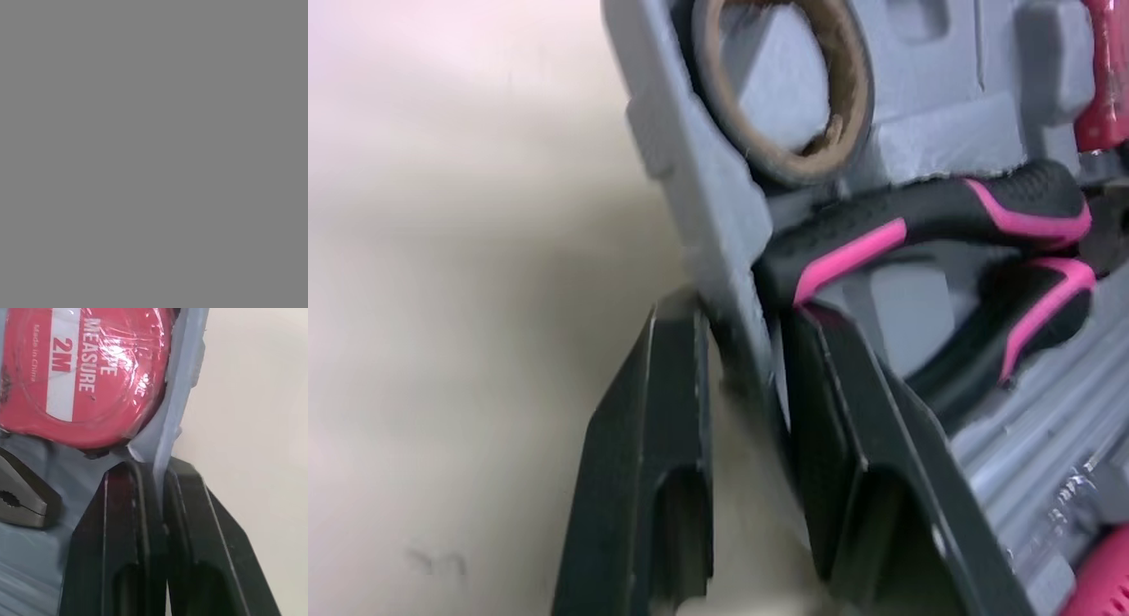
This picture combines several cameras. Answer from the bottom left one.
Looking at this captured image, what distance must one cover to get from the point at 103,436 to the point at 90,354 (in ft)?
0.076

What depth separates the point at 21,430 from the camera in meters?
0.093

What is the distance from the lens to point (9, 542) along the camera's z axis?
110 millimetres

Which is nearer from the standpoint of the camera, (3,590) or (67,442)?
(67,442)

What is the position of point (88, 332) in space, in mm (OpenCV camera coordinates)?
(-18, -36, 82)

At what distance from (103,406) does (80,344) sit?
0.018 metres

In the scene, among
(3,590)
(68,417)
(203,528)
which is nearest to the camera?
(203,528)

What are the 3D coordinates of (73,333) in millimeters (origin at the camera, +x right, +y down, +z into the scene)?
(-23, -36, 83)

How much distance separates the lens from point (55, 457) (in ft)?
0.372

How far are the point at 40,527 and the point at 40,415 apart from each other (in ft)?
0.130

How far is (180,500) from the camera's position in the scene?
0.227ft

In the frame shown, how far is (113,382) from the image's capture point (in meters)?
0.083

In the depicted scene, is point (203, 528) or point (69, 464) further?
point (69, 464)

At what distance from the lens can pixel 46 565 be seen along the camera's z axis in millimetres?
105

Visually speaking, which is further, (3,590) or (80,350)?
(3,590)

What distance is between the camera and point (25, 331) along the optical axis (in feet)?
0.283

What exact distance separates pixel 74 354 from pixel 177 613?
70mm

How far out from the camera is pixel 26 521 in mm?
101

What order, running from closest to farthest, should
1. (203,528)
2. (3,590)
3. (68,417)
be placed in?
(203,528), (68,417), (3,590)

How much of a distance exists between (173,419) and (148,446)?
0.010 meters

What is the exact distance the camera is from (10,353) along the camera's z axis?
89 mm

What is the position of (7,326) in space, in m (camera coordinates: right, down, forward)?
(-0.045, -0.042, 0.088)
